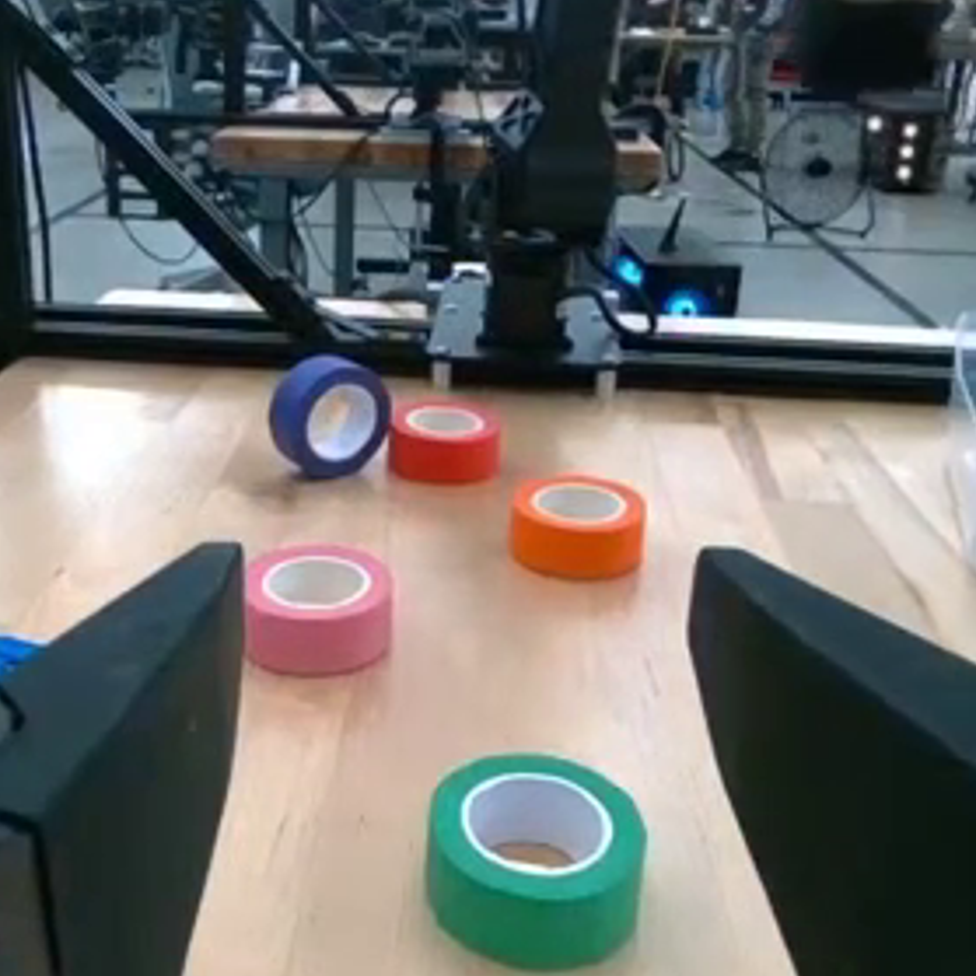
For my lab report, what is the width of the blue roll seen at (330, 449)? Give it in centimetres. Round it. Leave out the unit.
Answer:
6
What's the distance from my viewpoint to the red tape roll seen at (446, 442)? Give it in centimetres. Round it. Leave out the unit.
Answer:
59
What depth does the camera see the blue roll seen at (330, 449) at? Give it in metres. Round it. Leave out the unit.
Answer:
0.60
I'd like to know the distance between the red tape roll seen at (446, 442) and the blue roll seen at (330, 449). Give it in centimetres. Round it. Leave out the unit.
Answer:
6
